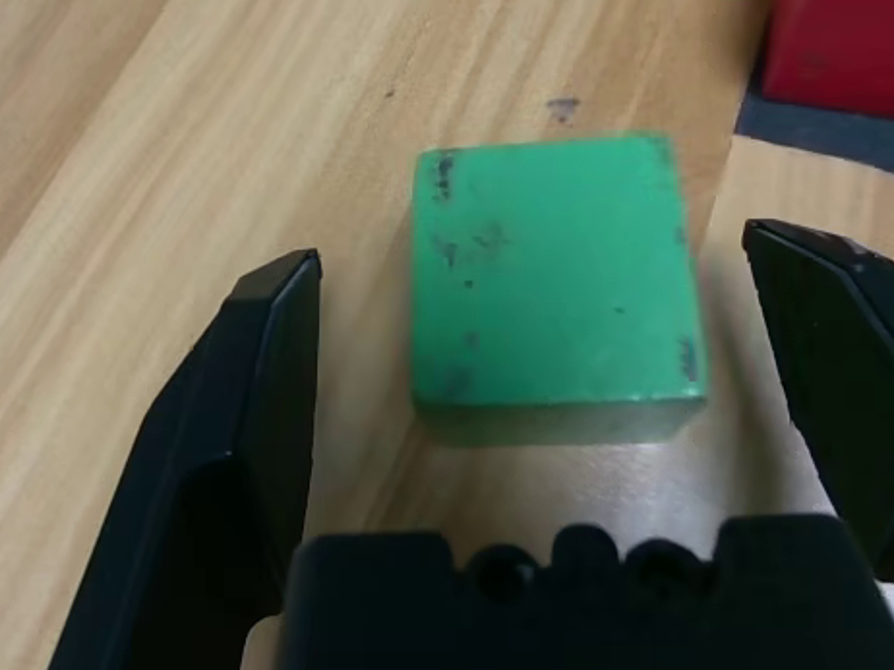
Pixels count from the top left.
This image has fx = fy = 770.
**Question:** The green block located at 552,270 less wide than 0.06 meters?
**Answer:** yes

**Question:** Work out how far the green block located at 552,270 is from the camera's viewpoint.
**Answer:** In this image, the depth of the green block located at 552,270 is roughly 115 millimeters.

